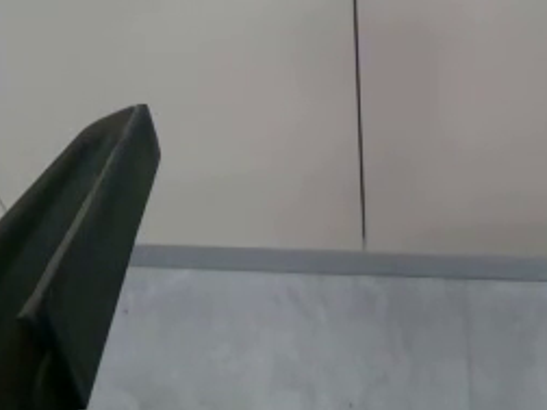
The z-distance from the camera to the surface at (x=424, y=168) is 70.0 centimetres.
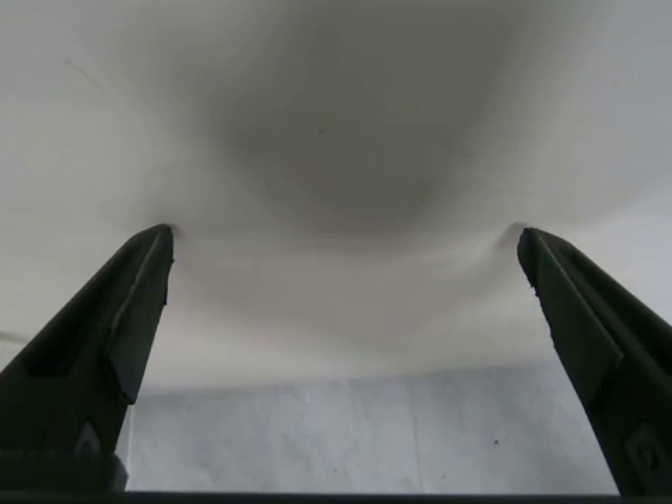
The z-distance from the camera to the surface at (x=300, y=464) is 75.3 centimetres.
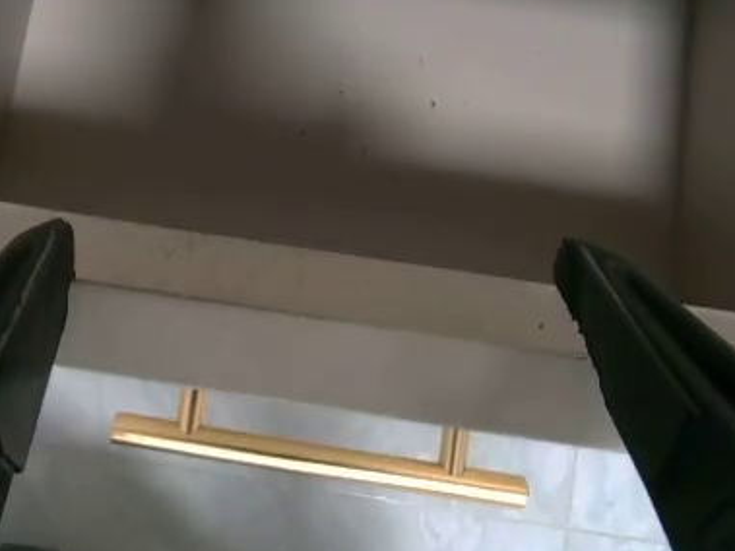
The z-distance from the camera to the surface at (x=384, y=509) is 67.4 centimetres.
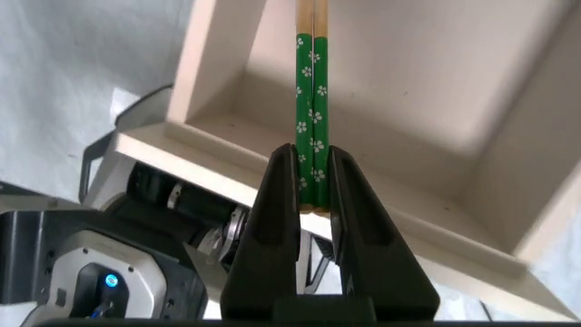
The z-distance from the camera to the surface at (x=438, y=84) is 37.9 centimetres.
